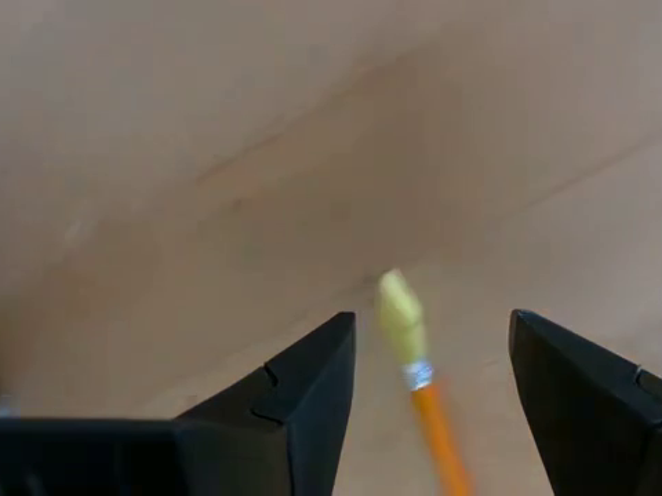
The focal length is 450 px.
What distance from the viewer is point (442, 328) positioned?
133 millimetres

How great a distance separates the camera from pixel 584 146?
0.369 ft

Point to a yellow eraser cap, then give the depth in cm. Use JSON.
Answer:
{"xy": [402, 316], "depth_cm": 13.4}

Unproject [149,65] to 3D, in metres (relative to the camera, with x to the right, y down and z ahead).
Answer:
(-0.045, -0.046, 0.118)

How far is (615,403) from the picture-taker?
0.06 metres

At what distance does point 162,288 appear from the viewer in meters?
0.14

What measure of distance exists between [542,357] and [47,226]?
135 mm

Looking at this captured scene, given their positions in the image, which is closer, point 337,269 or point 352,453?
point 337,269

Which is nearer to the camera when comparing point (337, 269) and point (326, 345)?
point (326, 345)

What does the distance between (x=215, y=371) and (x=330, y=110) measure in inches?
3.46

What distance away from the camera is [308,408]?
0.07 meters

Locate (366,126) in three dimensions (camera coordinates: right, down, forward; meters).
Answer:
(0.009, -0.032, 0.117)

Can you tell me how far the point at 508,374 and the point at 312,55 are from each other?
0.11 meters

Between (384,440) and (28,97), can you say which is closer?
(28,97)

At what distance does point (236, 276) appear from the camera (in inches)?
5.30

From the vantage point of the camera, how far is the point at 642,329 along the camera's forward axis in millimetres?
128

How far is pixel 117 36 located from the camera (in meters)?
0.12
